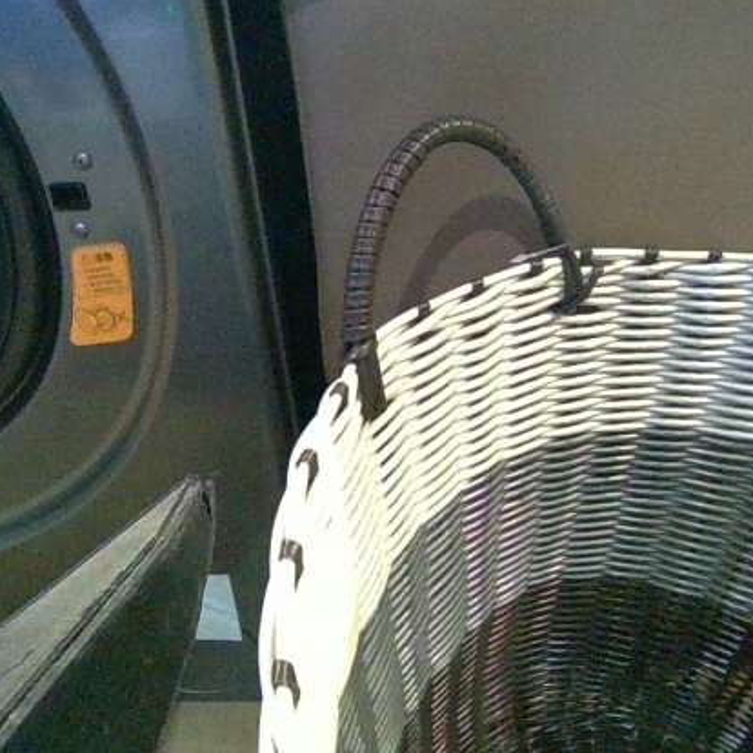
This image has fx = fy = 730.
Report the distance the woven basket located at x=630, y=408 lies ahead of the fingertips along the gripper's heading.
approximately 25.4 cm
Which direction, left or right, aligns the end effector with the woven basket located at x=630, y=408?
right
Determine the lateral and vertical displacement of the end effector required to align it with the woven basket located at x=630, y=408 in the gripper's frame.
right: 10.3 cm, down: 17.5 cm
